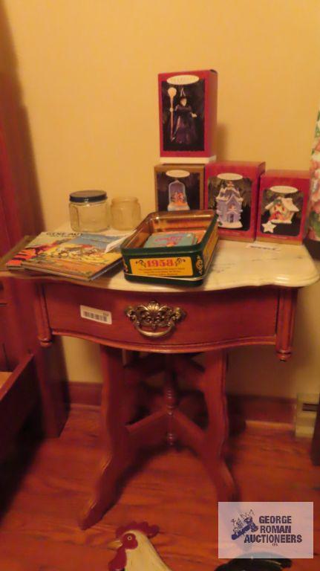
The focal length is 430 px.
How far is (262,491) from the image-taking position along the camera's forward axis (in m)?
1.17

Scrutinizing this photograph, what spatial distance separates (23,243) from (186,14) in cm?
67

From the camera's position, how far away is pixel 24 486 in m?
1.22

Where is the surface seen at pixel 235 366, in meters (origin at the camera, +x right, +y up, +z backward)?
(0.24, -0.26, -1.36)

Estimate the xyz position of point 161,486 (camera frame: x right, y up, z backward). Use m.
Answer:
(0.00, -0.57, -1.21)

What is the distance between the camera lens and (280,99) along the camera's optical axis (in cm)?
104

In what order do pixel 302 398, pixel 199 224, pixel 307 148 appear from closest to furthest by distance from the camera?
pixel 199 224, pixel 307 148, pixel 302 398

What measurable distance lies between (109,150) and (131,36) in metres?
0.28

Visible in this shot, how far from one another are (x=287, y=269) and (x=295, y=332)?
1.81ft

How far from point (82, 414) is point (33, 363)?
0.31m

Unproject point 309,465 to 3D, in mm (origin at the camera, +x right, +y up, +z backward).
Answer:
(440, -531, -1254)

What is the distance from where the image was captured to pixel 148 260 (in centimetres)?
74

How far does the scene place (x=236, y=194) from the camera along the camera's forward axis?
92 cm

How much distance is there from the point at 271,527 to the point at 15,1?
4.84ft

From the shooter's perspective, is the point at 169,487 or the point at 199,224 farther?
the point at 169,487

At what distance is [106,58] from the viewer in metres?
1.08

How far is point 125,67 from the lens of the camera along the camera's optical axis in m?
1.08

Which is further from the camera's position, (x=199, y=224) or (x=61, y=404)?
(x=61, y=404)

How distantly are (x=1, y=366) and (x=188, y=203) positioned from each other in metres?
0.81

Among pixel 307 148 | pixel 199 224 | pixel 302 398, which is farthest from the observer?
pixel 302 398

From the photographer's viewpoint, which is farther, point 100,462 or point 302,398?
point 302,398

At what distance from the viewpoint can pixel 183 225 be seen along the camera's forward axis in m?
0.92

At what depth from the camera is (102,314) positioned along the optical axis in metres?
0.83
